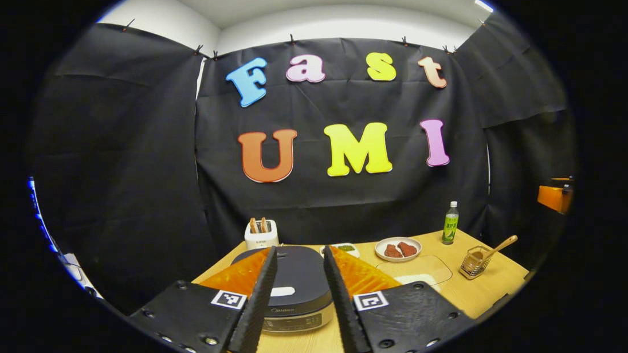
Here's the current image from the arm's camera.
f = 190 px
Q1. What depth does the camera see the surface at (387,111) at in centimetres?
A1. approx. 84.2 cm

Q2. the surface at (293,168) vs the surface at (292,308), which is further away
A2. the surface at (293,168)

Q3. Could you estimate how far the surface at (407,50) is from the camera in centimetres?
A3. approx. 78.8 cm

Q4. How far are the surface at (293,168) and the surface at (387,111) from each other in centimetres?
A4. approx. 58.5 cm

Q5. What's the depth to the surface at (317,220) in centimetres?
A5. approx. 87.5 cm

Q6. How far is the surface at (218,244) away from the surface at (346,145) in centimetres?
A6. approx. 95.4 cm

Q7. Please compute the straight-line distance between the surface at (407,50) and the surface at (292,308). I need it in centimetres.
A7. approx. 143.8 cm

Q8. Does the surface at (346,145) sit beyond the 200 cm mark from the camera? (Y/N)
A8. N

